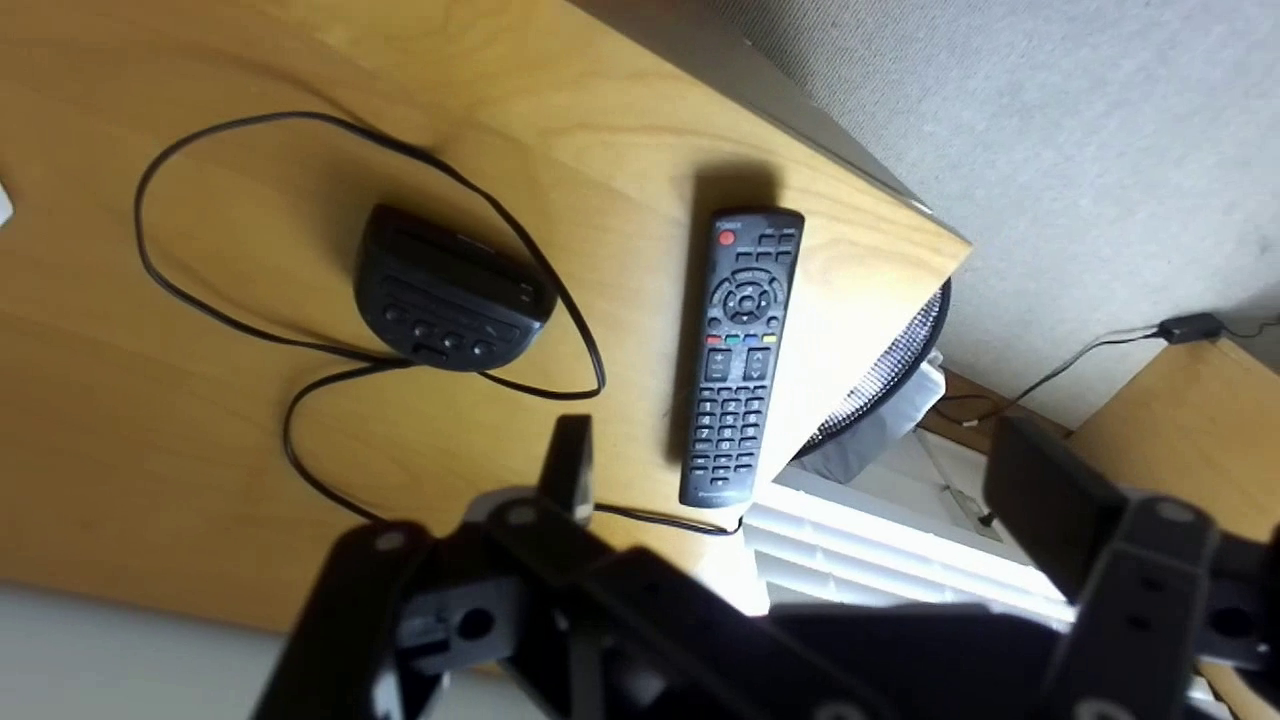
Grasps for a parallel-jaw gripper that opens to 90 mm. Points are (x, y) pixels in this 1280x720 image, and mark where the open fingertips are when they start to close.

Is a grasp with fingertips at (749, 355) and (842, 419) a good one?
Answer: No

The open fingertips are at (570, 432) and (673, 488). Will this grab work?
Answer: No

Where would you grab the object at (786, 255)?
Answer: [[672, 363], [783, 361]]

